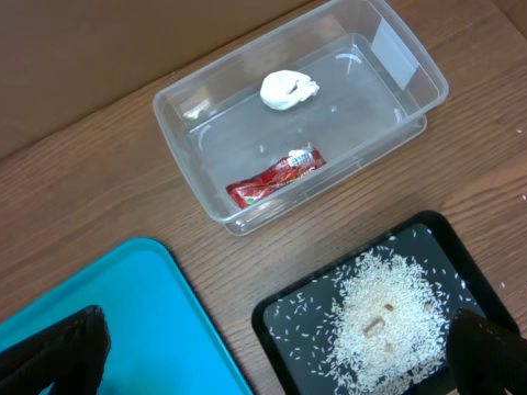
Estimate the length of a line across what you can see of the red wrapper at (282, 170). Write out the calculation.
Real size ~ 13.3 cm
Edges: (232, 199), (317, 152)
Apparent size = sqrt((317 - 232)**2 + (199 - 152)**2) = 97 px
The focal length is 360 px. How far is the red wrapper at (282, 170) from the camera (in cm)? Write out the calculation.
Depth = focal length * real size / apparent size = 360 * 13.3 / 97 = 49.4 cm
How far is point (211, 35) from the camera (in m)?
0.53
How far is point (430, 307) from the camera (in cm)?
44.9
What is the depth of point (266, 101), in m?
0.51
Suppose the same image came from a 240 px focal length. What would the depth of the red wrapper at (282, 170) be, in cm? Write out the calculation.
Depth = focal length * real size / apparent size = 240 * 13.3 / 97 = 32.9 cm
